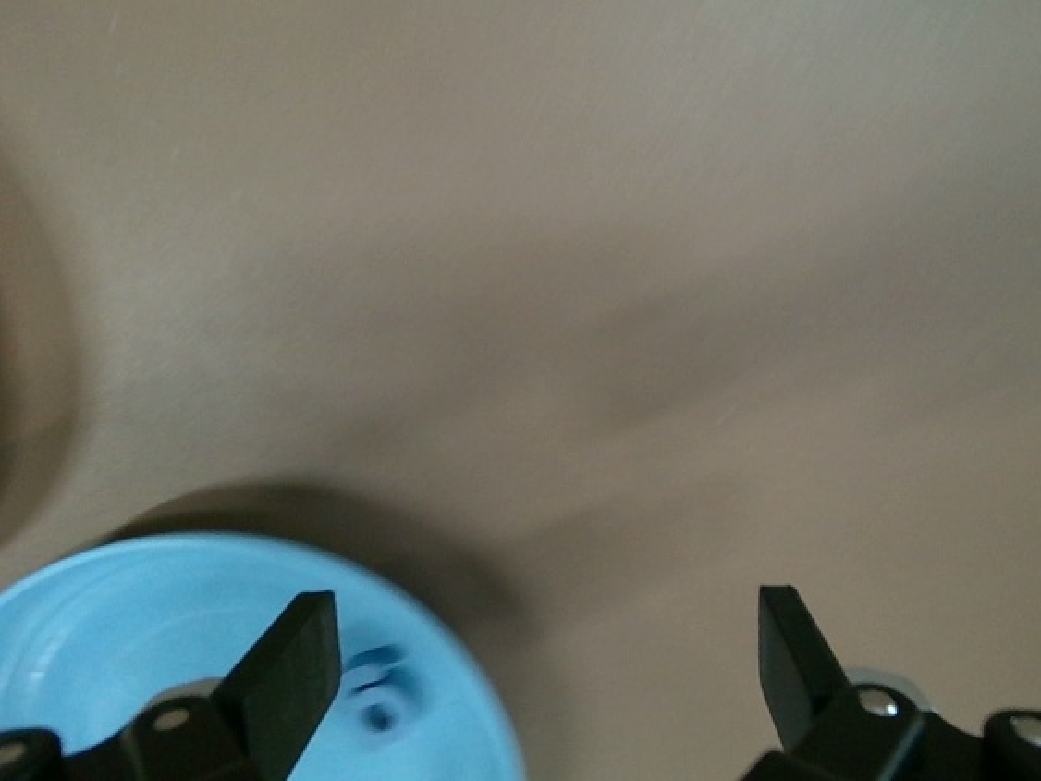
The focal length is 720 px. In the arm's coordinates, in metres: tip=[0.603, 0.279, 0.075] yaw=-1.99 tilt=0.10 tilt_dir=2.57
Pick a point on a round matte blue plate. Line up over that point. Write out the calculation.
Round matte blue plate: at (124, 622)
Where the gripper would land: (564, 469)
Gap right in the image ≈ -0.152 m
Gap up in the image ≈ -0.051 m
Image right, in the arm's axes = (cos(yaw), sin(yaw)) = (cos(-1.99), sin(-1.99)) = (-0.407, -0.913)
Image up, in the arm's axes = (-sin(yaw), cos(yaw)) = (0.913, -0.407)
Move = gap right × image right + gap up × image up = -0.152 × (-0.407, -0.913) + (-0.051) × (0.913, -0.407) = (0.015, 0.160) m
Goal = tip + move = (0.603, 0.279) + (0.015, 0.160) = (0.618, 0.439) m
Distance to move = √(0.015² + 0.160²) = 0.161 m
Already lined up (within 0.02 m)? 0.161 ≥ 0.02, so no
